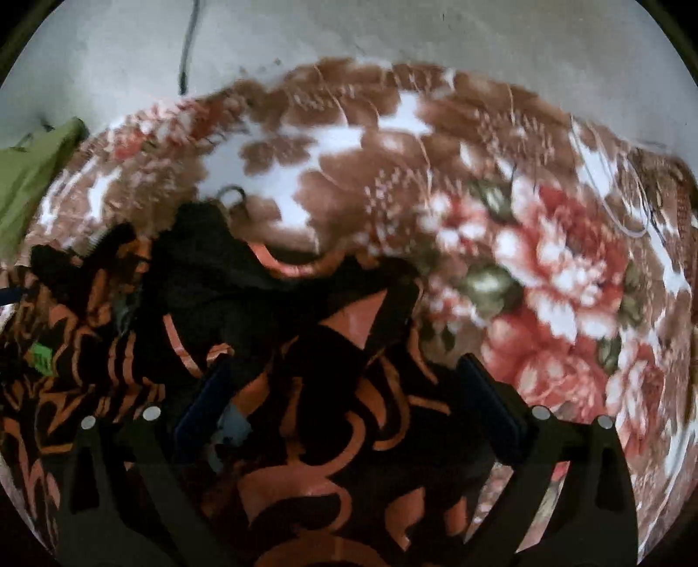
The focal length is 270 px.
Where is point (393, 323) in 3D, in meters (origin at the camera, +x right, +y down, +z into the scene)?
(0.030, 0.027, 0.178)

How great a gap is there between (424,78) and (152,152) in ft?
1.309

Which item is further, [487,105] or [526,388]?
[487,105]

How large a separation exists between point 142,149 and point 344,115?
330 mm

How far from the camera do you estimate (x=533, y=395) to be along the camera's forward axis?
149 mm

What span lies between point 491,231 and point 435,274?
0.072 meters

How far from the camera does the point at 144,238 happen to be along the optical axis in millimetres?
240

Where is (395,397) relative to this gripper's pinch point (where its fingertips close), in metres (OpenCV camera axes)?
(0.026, 0.030, 0.016)

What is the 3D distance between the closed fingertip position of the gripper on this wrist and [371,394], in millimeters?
35

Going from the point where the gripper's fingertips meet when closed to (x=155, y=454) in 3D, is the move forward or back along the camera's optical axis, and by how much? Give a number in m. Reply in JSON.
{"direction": "back", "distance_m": 0.084}

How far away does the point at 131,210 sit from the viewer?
254mm

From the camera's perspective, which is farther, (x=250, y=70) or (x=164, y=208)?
(x=250, y=70)

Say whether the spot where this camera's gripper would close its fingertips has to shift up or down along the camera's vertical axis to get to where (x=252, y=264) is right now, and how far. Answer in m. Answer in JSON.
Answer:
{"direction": "up", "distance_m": 0.053}

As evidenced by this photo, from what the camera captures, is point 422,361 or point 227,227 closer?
point 422,361

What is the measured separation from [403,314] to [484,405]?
0.106 metres

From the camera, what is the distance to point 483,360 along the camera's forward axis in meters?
0.169

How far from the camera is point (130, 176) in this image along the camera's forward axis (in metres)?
0.277

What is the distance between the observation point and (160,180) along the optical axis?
27.1cm

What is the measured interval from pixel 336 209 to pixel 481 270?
13.5cm

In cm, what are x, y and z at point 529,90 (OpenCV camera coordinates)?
(21.8, -23.2, 20.3)

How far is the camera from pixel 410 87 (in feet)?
0.817

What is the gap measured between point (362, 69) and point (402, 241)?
24.7 centimetres

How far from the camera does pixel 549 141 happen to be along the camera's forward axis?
21.9 cm

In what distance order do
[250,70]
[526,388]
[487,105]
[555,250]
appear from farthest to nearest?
[250,70], [487,105], [555,250], [526,388]

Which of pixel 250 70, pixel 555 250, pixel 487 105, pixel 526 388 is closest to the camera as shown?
pixel 526 388

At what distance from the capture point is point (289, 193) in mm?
240

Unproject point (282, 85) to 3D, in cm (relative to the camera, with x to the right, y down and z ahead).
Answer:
(-9.4, -28.1, 29.7)
